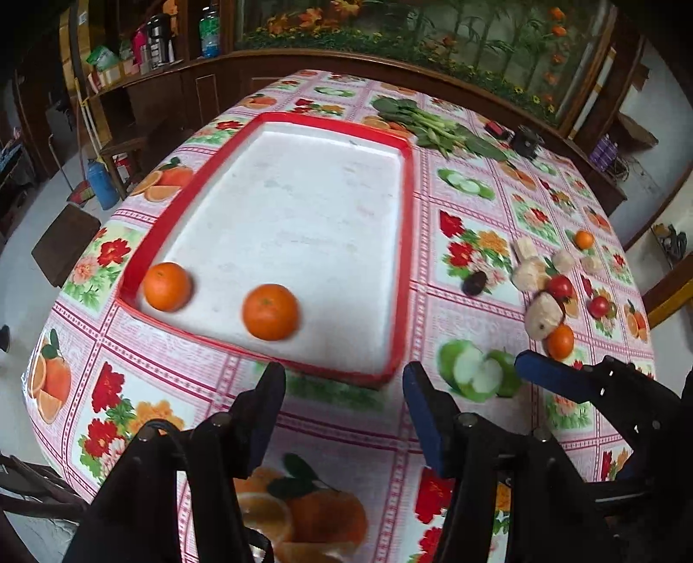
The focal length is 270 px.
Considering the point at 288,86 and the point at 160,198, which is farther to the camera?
the point at 288,86

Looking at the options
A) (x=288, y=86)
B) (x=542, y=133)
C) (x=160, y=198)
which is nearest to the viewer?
(x=160, y=198)

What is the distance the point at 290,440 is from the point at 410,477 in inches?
3.15

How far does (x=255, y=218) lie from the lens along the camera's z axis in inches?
8.73

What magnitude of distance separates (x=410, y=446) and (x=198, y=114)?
1600 mm

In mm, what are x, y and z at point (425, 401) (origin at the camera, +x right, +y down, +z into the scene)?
(30, 38, 89)

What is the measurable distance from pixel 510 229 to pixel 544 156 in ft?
1.481

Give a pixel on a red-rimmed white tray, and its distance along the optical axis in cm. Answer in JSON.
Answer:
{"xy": [407, 260], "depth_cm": 19.2}

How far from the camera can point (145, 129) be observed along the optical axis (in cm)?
84.7

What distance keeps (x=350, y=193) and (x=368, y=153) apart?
9.3 centimetres

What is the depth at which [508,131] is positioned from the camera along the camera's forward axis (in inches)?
17.44

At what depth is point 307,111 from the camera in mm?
358

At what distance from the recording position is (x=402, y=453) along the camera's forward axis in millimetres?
147

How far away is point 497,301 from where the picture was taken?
0.713 ft

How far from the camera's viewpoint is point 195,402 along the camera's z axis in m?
0.144

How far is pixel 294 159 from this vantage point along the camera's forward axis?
275mm

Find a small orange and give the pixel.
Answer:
(584, 239)

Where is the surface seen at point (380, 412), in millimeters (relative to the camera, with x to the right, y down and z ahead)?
(24, 74, 160)

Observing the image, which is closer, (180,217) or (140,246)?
(140,246)
